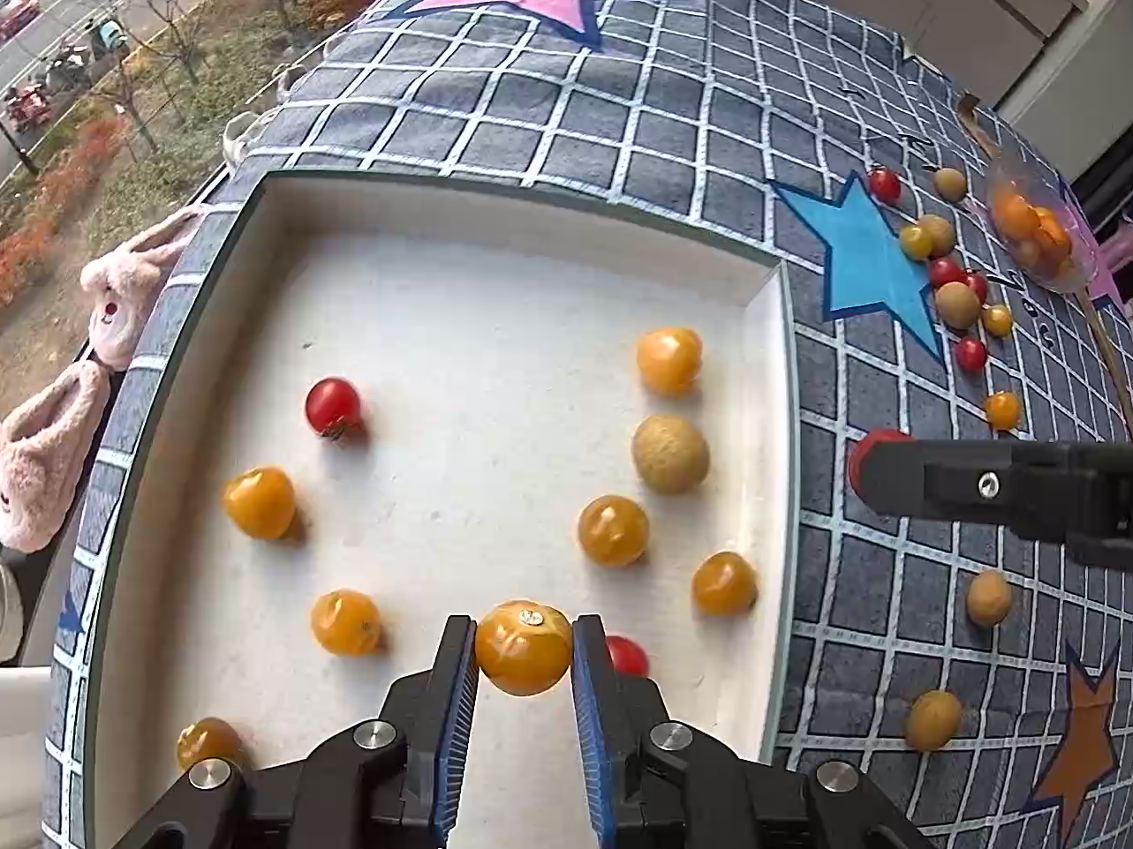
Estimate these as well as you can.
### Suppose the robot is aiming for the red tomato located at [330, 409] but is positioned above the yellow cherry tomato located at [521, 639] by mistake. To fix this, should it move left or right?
left

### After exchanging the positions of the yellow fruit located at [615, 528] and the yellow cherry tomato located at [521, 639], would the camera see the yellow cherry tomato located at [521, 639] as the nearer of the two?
no

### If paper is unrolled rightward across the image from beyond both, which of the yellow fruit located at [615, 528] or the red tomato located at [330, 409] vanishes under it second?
the yellow fruit

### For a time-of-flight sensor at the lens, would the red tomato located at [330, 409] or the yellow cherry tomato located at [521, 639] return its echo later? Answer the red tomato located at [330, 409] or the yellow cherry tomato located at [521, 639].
the red tomato

